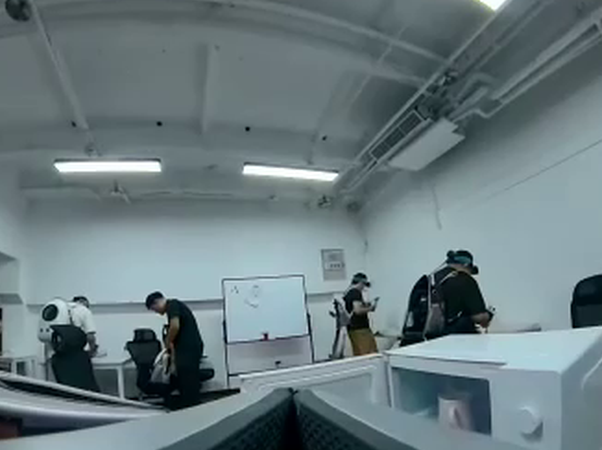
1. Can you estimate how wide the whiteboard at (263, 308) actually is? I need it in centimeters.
115.2 cm
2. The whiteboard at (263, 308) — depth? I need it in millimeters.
3847 mm
